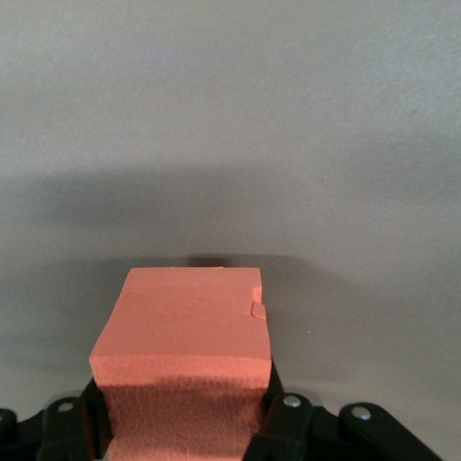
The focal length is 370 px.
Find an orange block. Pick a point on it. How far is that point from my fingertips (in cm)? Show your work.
Where the fingertips would meet: pixel (190, 367), depth ≈ 16.4 cm
Orange block: pixel (181, 362), depth ≈ 12.5 cm
Forward = object depth − fingertip depth = 12.5 − 16.4 = -3.9 cm
Right of the fingertips ≈ -0.1 cm
Down from the fingertips ≈ -1.6 cm
Total distance = √(forward² + right² + down²) = √((-3.9)² + (-0.1)² + (-1.6)²) = 4.2 cm
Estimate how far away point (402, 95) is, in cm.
17.3
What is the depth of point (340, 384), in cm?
21.5
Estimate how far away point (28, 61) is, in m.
0.19
